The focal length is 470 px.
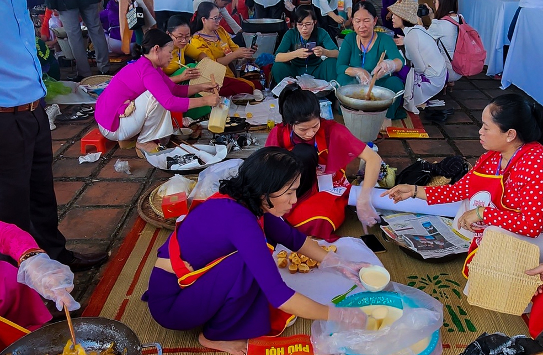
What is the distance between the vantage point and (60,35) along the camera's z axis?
21.7 feet

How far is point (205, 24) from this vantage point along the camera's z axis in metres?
5.03

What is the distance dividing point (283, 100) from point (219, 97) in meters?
1.38

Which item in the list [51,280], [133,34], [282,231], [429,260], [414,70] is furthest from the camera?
[133,34]

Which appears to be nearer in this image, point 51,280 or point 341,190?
point 51,280

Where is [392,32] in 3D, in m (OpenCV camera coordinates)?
(1.62, -1.93, 6.29)

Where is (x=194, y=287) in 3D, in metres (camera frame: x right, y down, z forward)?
(-0.33, 0.47, 2.00)

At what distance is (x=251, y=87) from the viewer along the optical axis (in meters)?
5.22

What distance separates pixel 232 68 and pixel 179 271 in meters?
4.27

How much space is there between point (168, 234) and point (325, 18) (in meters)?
4.52

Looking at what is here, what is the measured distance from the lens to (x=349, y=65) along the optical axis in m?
4.58

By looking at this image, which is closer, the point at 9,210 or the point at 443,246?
the point at 9,210

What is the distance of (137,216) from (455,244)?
6.89 ft

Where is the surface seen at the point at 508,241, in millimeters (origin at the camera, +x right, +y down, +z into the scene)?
(1067, 290, 2124)

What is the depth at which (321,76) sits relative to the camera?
505cm

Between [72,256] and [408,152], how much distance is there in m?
2.89

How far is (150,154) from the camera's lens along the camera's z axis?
3944 mm

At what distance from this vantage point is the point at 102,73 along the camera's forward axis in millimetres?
6264

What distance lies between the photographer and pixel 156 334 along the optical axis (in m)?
2.31

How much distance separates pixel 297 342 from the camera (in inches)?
86.5

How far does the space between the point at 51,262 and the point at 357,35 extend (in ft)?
11.6

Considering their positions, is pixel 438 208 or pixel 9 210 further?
pixel 438 208

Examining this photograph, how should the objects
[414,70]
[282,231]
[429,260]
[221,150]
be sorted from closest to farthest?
[282,231] < [429,260] < [221,150] < [414,70]
